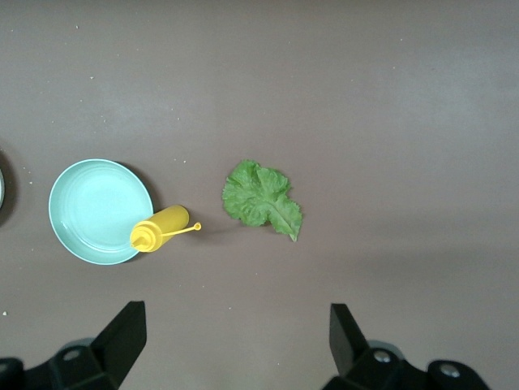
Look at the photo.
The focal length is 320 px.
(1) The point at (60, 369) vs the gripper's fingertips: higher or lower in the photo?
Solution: The point at (60, 369) is lower in the photo.
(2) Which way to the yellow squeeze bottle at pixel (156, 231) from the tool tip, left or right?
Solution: Going by the photo, left.
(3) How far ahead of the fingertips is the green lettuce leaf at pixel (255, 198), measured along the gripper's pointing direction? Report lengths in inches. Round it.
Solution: The green lettuce leaf at pixel (255, 198): 16 inches.
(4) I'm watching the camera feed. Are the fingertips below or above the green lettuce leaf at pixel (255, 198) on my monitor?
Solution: In the 2D image, the fingertips are below the green lettuce leaf at pixel (255, 198).
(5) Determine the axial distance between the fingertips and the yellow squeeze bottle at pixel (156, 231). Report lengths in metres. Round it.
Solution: Something like 0.28 metres.
